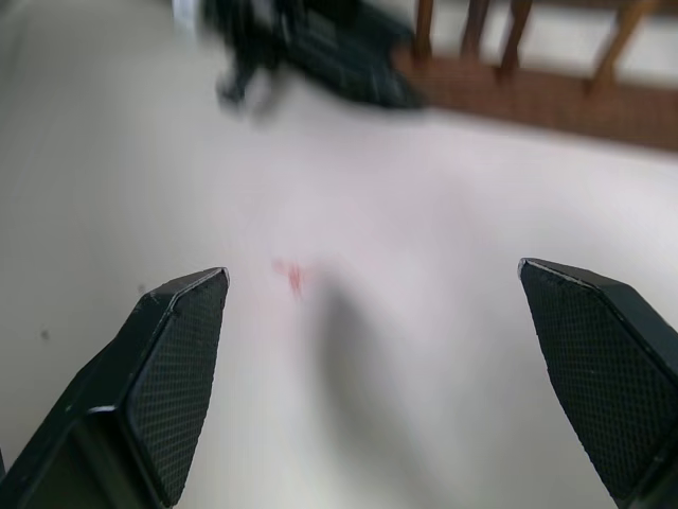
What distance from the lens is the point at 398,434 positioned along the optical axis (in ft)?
0.430

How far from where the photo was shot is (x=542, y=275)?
91 mm

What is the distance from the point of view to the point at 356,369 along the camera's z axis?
0.468 ft

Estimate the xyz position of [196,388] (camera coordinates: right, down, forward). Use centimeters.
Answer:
(-2.6, 2.5, 7.8)

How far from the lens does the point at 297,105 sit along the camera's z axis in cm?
21.0

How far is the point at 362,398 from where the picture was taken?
13.8cm

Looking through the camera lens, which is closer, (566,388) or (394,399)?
(566,388)

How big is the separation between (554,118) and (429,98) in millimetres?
56

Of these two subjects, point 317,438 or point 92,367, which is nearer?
point 92,367

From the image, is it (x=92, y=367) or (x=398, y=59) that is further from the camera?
(x=398, y=59)

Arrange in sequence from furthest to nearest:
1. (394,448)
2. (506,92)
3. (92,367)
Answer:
(506,92) → (394,448) → (92,367)

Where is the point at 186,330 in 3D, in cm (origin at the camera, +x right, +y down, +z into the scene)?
(-2.6, 1.4, 7.5)

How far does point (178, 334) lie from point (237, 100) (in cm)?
16.6

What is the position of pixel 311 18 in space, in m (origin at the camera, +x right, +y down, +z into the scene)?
(-0.010, -0.110, 0.195)

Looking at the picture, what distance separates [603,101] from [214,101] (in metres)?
0.182

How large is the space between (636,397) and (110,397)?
77mm

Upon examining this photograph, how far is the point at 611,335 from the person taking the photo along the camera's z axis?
0.225ft

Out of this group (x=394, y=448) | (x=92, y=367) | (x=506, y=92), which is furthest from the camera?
(x=506, y=92)

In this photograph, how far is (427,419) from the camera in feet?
0.432

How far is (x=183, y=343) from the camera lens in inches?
2.86

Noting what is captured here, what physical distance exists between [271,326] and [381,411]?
0.049 metres

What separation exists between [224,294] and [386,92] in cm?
13.4

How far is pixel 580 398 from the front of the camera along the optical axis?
0.077 m
